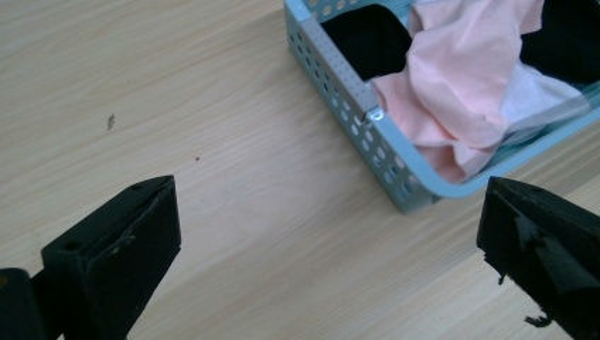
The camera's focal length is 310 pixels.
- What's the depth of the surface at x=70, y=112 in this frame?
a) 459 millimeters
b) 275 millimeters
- b
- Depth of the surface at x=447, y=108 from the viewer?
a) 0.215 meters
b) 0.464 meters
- a
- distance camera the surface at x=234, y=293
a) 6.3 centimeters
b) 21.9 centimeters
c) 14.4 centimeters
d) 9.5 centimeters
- b
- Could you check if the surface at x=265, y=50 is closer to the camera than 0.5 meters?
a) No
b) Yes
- b
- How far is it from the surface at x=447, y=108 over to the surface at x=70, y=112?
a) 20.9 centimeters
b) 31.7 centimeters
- b
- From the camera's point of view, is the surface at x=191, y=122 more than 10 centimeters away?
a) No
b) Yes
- b
